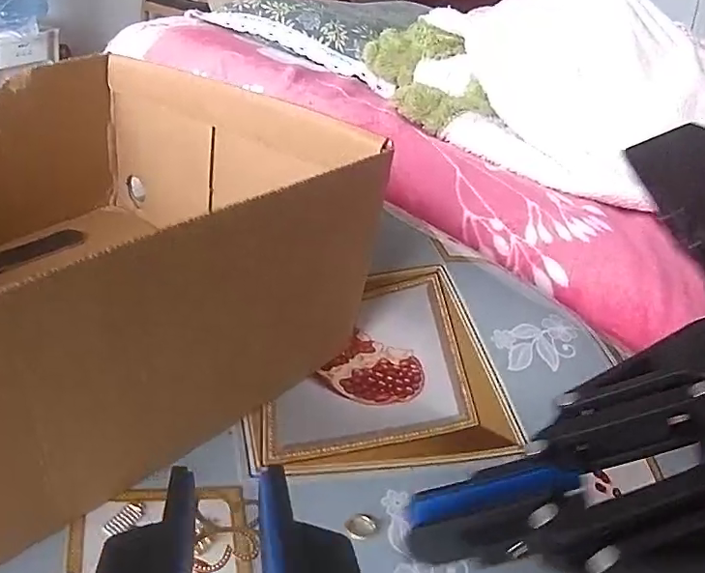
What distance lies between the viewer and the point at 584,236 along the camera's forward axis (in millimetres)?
407

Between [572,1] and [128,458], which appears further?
[572,1]

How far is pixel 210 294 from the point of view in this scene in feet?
0.627

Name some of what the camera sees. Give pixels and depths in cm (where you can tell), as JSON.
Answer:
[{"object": "gold ring", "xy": [360, 525]}, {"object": "pink cover", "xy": [561, 238], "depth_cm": 40.9}]

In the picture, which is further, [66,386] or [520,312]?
[520,312]

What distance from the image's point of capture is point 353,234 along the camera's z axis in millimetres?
248

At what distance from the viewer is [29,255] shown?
321 mm

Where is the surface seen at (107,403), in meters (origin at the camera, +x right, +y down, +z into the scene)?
(-0.078, 0.037, 0.176)

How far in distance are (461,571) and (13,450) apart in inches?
6.59

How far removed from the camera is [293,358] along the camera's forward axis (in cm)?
26.0

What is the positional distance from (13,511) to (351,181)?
0.569 feet

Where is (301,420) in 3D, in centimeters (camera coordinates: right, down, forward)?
(-2.2, 6.0, 25.9)

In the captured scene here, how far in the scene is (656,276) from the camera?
1.227 ft

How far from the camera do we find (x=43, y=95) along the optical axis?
0.314 meters

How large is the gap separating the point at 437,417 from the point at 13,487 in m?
0.191

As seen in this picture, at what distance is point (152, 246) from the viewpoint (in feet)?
0.523

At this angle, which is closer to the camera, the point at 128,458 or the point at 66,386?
the point at 66,386

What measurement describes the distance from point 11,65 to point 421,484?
5.984ft
